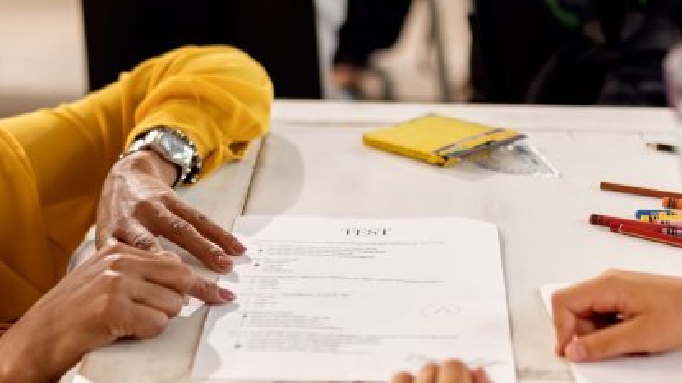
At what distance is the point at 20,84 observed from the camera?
436 cm

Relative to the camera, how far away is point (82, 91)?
4285 millimetres

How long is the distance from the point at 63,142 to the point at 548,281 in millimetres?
558

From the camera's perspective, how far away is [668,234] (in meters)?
1.25

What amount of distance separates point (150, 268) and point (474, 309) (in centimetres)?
23

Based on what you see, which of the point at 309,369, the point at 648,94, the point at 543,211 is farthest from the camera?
the point at 648,94

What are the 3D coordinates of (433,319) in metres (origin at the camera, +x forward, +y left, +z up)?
(1.10, -0.07, -0.09)

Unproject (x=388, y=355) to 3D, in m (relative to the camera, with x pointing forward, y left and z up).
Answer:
(1.05, -0.03, -0.11)

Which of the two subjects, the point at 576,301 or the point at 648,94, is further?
the point at 648,94

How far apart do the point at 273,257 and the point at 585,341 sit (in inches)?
11.0

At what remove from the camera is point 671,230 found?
1.25 m

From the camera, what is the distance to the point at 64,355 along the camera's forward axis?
1.04 metres

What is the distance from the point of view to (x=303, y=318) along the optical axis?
111cm

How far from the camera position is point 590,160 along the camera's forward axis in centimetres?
143

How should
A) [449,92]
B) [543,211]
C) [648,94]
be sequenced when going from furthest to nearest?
[449,92]
[648,94]
[543,211]

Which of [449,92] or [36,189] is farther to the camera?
[449,92]

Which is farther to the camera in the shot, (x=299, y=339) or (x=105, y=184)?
(x=105, y=184)

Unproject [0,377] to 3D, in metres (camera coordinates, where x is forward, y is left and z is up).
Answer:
(1.04, 0.23, -0.13)

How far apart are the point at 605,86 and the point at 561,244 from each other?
1.08 m

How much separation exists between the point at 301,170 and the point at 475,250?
24 cm

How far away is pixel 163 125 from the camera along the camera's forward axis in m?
1.41

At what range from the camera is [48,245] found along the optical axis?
1502 millimetres

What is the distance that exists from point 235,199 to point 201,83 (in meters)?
0.19
